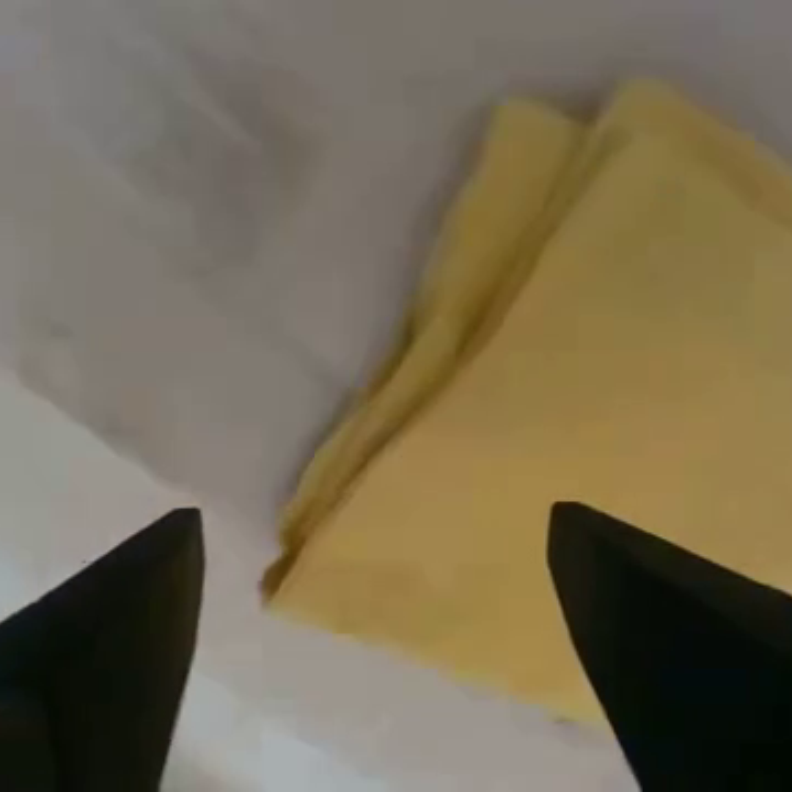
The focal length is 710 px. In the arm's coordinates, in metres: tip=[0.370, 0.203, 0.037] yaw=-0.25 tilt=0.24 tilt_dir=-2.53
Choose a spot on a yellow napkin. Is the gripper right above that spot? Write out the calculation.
Yellow napkin: at (709, 388)
Going straight down, the gripper lands at: (383, 408)
Gap right in the image ≈ 0.059 m
Gap up in the image ≈ 0.009 m
Image right, in the arm's axes = (cos(yaw), sin(yaw)) = (cos(-0.25), sin(-0.25)) = (0.969, -0.247)
Image up, in the arm's axes = (-sin(yaw), cos(yaw)) = (0.247, 0.969)
Move = gap right × image right + gap up × image up = 0.059 × (0.969, -0.247) + 0.009 × (0.247, 0.969) = (0.059, -0.006) m
Target = tip + move = (0.370, 0.203) + (0.059, -0.006) = (0.429, 0.197) m
Distance to move = √(0.059² + (-0.006)²) = 0.059 m
Lined up (within 0.02 m)? 0.059 ≥ 0.02, so no
